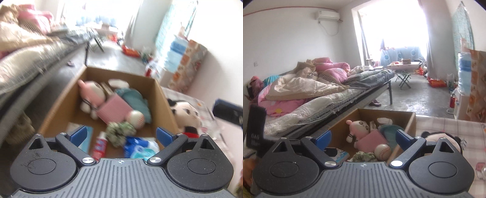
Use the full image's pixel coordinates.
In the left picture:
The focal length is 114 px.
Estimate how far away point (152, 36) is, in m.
2.270
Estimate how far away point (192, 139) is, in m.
0.081
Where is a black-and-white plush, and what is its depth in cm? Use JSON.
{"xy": [186, 112], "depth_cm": 33.4}
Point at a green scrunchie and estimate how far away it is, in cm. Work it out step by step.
Position in the image: (119, 130)
Edges: (109, 141), (128, 122)
Apparent size = √((128 − 109)² + (141 − 122)²) = 27 px
Real size ≈ 7.4 cm
Depth = focal length × real size / apparent size = 114 × 7.4 / 27 = 31.2 cm
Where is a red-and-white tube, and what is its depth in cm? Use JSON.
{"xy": [99, 144], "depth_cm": 27.3}
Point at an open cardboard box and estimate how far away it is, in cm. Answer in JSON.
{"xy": [159, 94], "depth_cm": 36.5}
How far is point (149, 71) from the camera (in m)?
1.655
